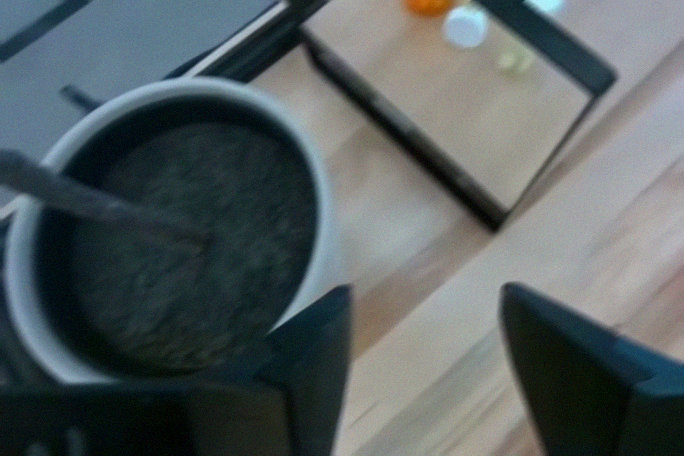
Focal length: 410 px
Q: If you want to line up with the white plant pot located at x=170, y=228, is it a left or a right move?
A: left
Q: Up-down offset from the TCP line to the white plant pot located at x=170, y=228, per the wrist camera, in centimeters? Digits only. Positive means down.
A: -0.2
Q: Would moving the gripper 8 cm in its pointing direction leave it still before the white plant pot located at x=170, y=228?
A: nope
